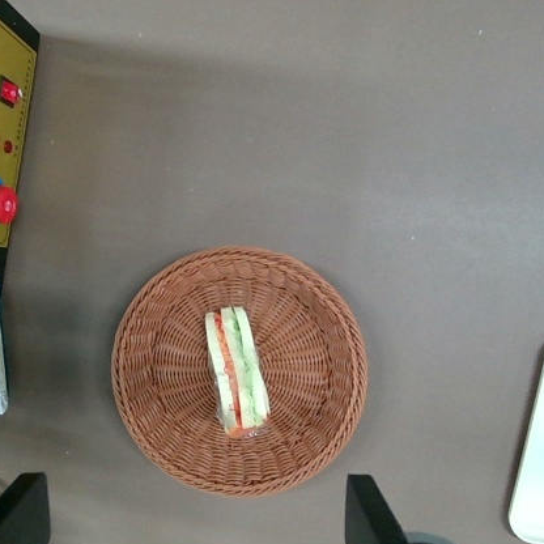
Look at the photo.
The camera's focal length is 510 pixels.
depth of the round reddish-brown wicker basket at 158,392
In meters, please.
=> Estimated at 0.637 meters.
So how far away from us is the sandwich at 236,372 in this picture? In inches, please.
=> 21.2 inches.
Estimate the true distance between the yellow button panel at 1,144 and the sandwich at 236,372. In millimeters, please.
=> My estimate is 361 millimeters.
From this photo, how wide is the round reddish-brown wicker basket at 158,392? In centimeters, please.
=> It's about 29.4 centimeters across.
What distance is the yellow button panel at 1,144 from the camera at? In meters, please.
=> About 0.559 meters from the camera.
